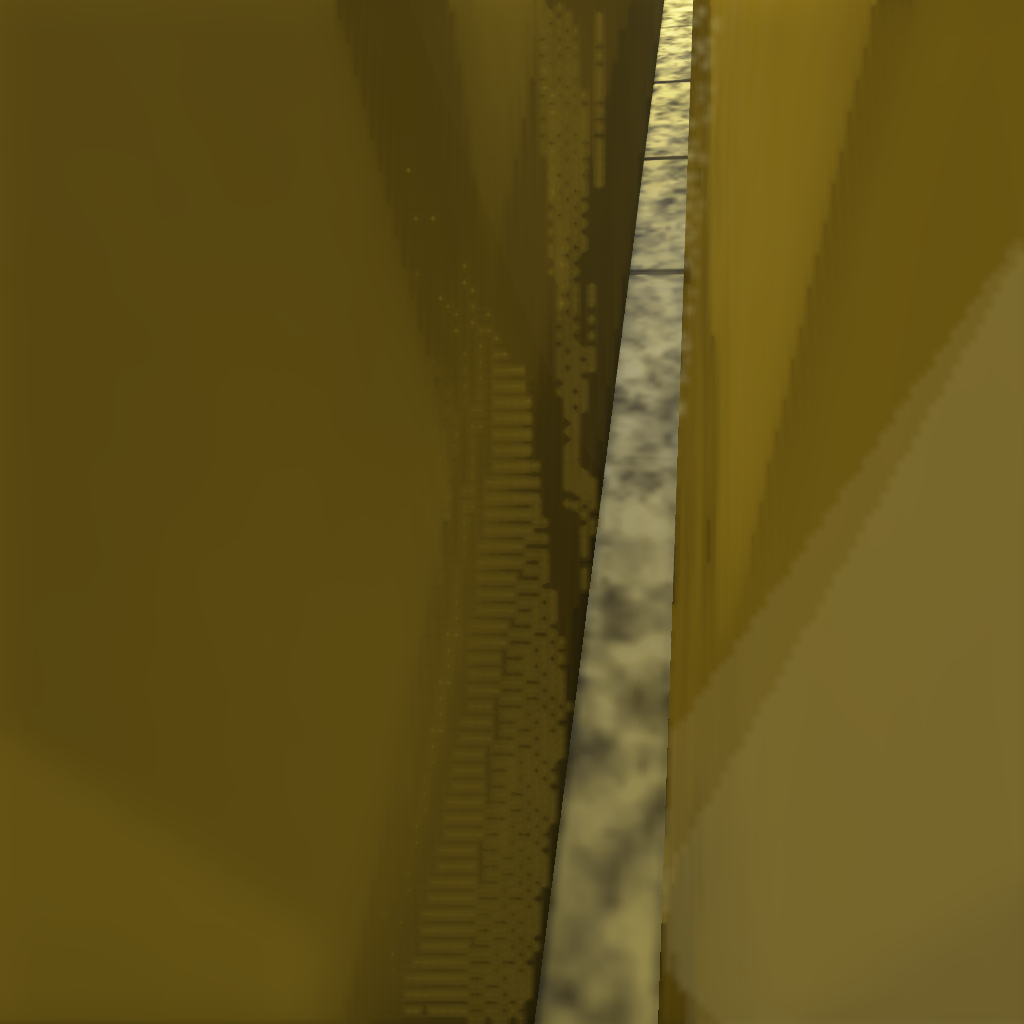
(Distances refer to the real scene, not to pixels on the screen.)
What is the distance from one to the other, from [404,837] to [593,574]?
1.725 ft

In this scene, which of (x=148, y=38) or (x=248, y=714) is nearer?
(x=148, y=38)

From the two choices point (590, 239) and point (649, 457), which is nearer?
point (590, 239)

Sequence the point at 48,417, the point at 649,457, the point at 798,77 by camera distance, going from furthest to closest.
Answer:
1. the point at 649,457
2. the point at 798,77
3. the point at 48,417

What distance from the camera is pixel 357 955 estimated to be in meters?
0.153

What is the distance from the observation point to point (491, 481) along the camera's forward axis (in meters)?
0.252

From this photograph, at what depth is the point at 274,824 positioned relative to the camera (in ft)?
0.377

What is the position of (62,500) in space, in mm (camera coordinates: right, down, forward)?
(-45, -1, 70)

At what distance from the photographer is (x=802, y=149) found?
0.120m

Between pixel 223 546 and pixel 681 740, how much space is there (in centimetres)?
33.3

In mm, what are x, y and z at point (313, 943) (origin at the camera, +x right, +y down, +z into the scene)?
(-38, 82, 132)

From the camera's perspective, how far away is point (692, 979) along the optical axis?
0.232 metres

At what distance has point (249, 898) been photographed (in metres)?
0.109

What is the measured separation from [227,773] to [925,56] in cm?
11.8

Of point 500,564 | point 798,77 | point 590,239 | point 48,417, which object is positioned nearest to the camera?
point 48,417

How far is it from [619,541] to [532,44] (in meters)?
0.502

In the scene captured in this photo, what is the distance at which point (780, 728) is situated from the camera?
0.358ft

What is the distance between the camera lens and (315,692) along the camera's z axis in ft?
0.415

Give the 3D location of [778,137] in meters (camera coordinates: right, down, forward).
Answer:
(0.057, -0.081, 0.149)

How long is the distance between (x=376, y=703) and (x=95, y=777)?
0.269 feet

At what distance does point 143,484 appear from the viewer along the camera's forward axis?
81 millimetres

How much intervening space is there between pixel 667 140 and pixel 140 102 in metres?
1.485

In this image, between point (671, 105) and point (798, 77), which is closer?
point (798, 77)
